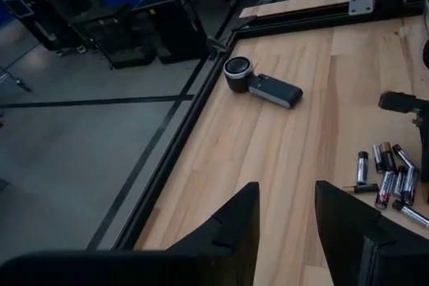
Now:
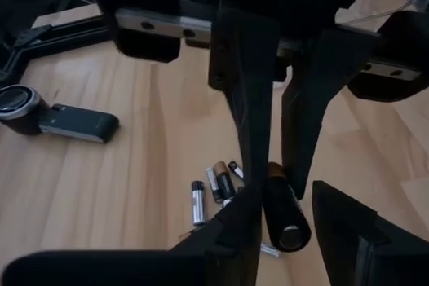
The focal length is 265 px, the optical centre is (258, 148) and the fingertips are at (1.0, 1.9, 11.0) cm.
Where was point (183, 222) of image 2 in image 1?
[347, 178]
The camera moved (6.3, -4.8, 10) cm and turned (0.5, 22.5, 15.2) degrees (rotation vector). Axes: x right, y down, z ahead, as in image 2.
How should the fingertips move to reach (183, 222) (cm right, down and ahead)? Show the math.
Match in image 1: (347, 178)
Lens distortion: small
Without the rotation = (347, 178) rotated by (-0.5, -22.5, -15.2) degrees = (246, 169)
Disparity in x = 246 - 183 = 63 px
Pixels from centre = 246 - 258 = -12 px
Depth = (focal length × move right - pixels from centre × move ahead) / disparity = (265 × 6.3 - (-12) × 10) / 63 = (1669.5 - (-120)) / 63 = 1789.5 / 63 = 28.4 cm
Right of the camera = (x - centre x) × depth / focal length = (183 - 258) × 28.4 / 265 = -8.0 cm
Down from the camera = (y - centre y) × depth / focal length = (222 - 148) × 28.4 / 265 = 7.9 cm
Offset = (right, down, depth) - fingertips = (-8.0, 7.9, 28.4) - (1.0, 1.9, 11.0) = (-9.0, 6.0, 17.4) cm
Between the fingers? no
